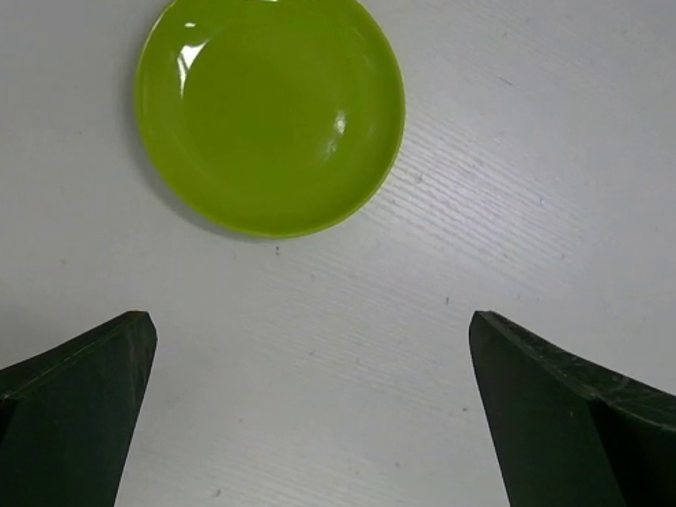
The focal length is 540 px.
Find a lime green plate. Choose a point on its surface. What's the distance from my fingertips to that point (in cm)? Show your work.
Where the fingertips would meet: pixel (309, 322), depth ≈ 14.9 cm
Lime green plate: pixel (269, 104), depth ≈ 30.4 cm
Ahead = object depth − fingertip depth = 30.4 − 14.9 = 15.5 cm
Right of the fingertips ≈ -2.9 cm
Down from the fingertips ≈ -10.7 cm
Straight-line distance = √(ahead² + right² + down²) = √(15.5² + (-2.9)² + (-10.7)²) = 19.1 cm
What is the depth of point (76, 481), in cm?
10.6
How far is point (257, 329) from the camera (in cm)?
31.4
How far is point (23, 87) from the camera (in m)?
0.279
